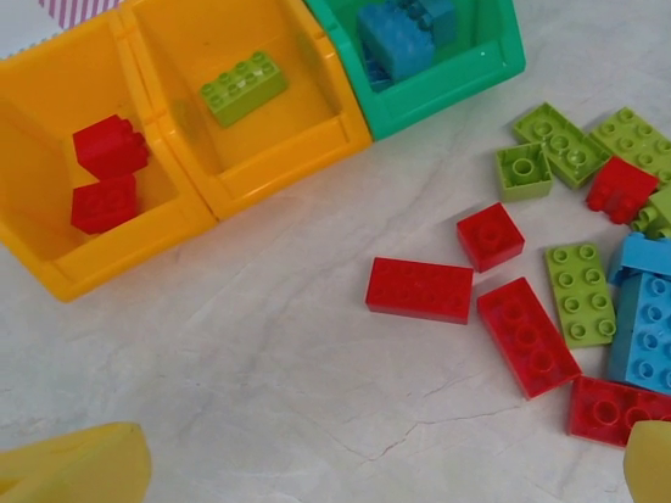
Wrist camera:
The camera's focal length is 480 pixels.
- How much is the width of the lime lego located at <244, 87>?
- 0.038 m
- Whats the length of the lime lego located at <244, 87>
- 0.064 m
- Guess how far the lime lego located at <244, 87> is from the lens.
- 0.377 m
